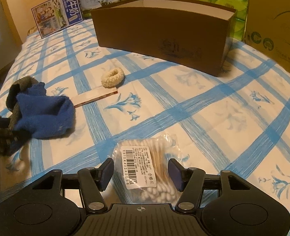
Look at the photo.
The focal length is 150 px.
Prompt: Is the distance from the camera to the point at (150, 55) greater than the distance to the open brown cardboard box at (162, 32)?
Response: Yes

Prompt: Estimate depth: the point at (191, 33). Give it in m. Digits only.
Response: 0.239

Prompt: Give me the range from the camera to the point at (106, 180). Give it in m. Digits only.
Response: 0.101

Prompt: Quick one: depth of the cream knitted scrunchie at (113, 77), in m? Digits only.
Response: 0.260

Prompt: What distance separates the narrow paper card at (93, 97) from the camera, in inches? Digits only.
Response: 10.0

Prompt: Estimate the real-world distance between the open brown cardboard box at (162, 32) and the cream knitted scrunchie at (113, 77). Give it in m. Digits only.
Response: 0.136

